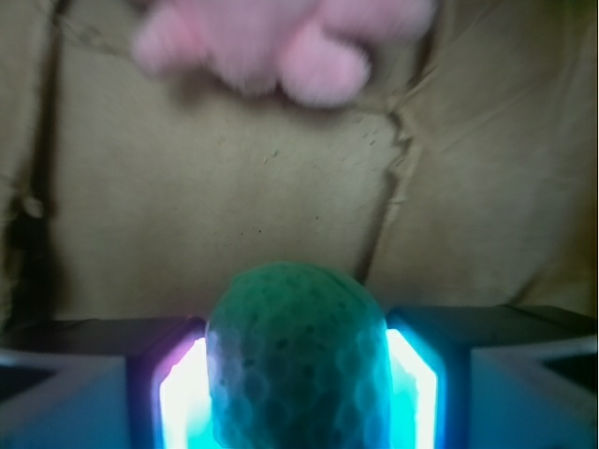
**Which is the more faraway one, the pink plush bunny seen at (x=282, y=42) or pixel (x=146, y=85)?**
pixel (x=146, y=85)

**what depth is pixel (x=393, y=55) at
Report lengths in cm. Number only.**
8.8

**How far are pixel (x=393, y=55) and the pink plush bunny seen at (x=282, y=42) from each other in cm? Number only.**
4.2

